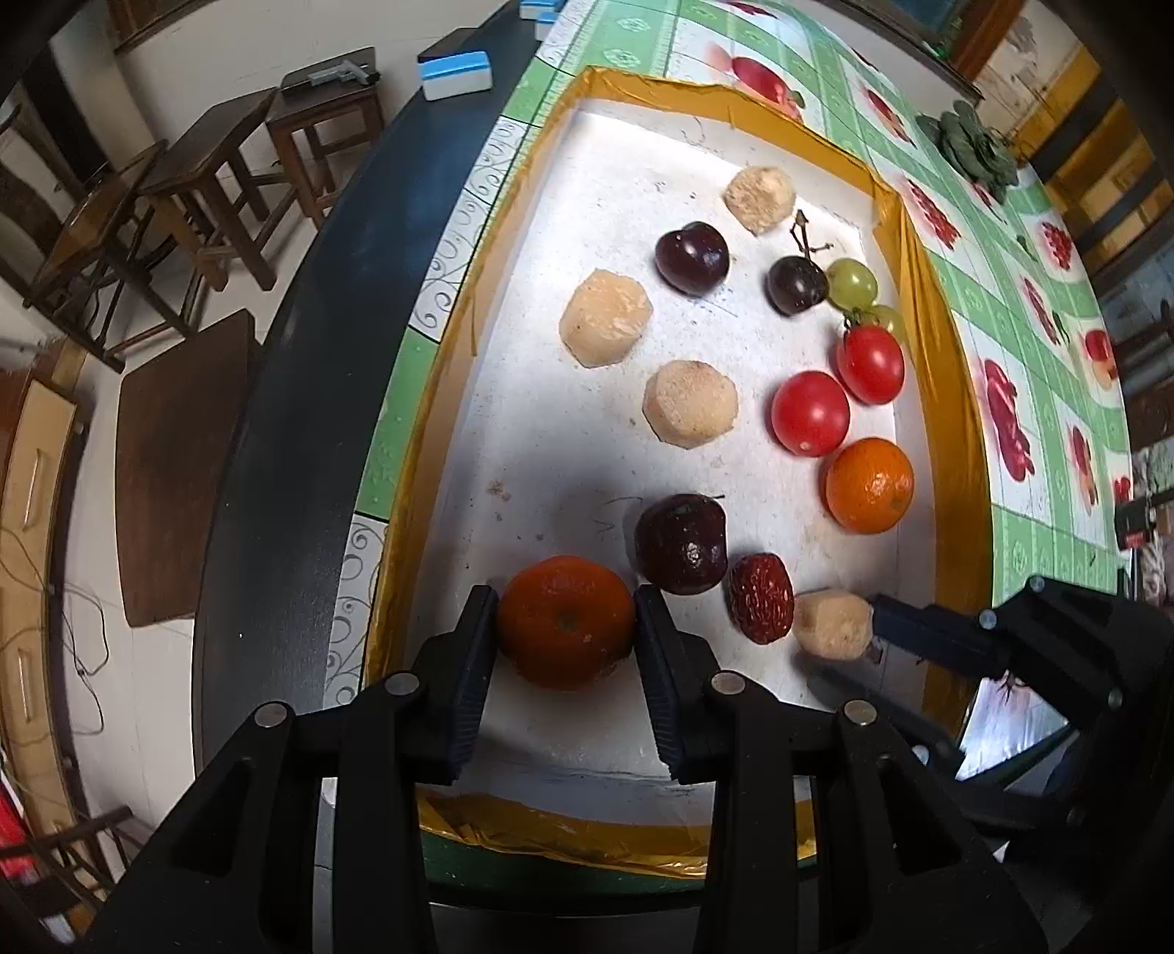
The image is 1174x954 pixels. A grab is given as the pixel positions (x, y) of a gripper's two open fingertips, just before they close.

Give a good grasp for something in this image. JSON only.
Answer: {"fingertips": [[748, 263], [807, 339]]}

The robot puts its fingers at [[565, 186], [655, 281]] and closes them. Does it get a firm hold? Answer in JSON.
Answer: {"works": false, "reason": "finger_hits_object"}

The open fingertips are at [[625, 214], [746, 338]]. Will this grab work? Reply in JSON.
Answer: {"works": true}

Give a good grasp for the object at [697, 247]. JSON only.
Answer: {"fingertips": [[631, 234], [737, 310]]}

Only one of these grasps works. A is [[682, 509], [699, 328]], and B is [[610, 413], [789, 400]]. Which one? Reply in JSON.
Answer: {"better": "A", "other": "blocked"}

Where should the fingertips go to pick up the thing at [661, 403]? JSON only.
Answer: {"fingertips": [[683, 328], [685, 502]]}

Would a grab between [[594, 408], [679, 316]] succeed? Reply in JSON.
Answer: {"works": false, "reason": "slips"}

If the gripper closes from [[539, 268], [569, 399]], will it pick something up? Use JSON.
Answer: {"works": false, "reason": "slips"}

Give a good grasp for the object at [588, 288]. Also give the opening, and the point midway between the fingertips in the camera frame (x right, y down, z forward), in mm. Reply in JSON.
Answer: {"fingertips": [[538, 295], [663, 360]], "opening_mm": 48, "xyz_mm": [12, -52, 147]}

